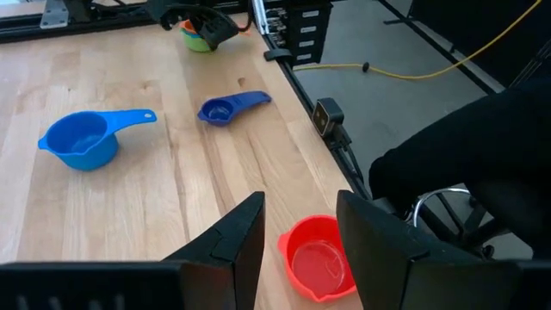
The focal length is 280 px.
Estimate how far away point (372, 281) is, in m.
0.077
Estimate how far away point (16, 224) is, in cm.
34.1
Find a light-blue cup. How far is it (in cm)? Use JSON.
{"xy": [79, 138], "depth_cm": 40.4}
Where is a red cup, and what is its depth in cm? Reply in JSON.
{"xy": [311, 244], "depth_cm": 33.5}
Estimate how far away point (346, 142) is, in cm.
40.6
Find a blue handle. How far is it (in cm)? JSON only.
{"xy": [121, 119], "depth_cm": 39.3}
